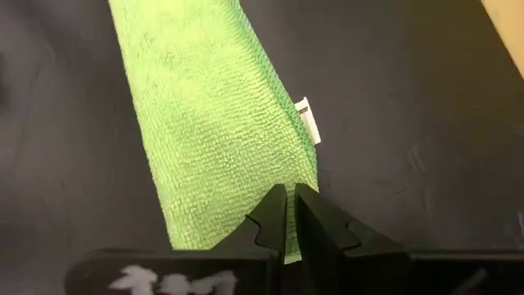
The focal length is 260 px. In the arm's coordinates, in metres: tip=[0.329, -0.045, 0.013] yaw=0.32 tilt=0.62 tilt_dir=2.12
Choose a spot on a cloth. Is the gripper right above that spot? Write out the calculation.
Cloth: pixel (245, 204)
Where the gripper would land: (291, 198)
Error right in the picture ≈ -0.019 m
Error up in the picture ≈ -0.003 m
Picture right, in the arm's axes = (cos(yaw), sin(yaw)) = (cos(0.32), sin(0.32)) = (0.949, 0.315)
Picture up, in the arm's axes = (-sin(yaw), cos(yaw)) = (-0.315, 0.949)
Move = error right · picture right + error up · picture up = -0.019 · (0.949, 0.315) + (-0.003) · (-0.315, 0.949) = (-0.017, -0.009) m
New position = tip + move = (0.329, -0.045) + (-0.017, -0.009) = (0.312, -0.054) m
Length of the move = √((-0.017)² + (-0.009)²) = 0.019 m
Lined up (within 0.02 m)? 0.019 < 0.02, so yes
